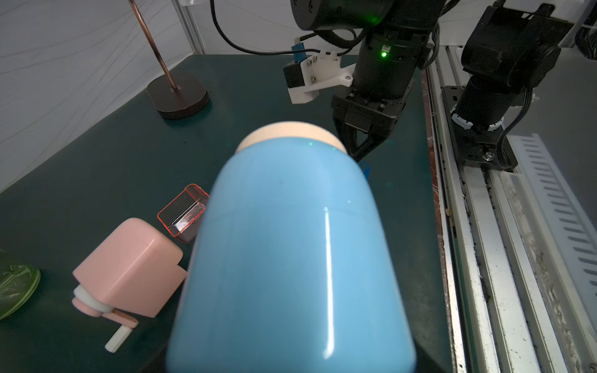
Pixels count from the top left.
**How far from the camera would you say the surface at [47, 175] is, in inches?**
The camera is 15.4 inches from the surface at [47, 175].

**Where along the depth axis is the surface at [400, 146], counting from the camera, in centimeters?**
Around 33.5 centimeters.

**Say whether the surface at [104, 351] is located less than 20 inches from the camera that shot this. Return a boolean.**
true

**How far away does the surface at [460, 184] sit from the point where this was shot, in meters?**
About 0.288 meters from the camera.

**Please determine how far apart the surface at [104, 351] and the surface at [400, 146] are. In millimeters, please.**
435 millimeters

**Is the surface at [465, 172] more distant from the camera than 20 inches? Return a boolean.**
false

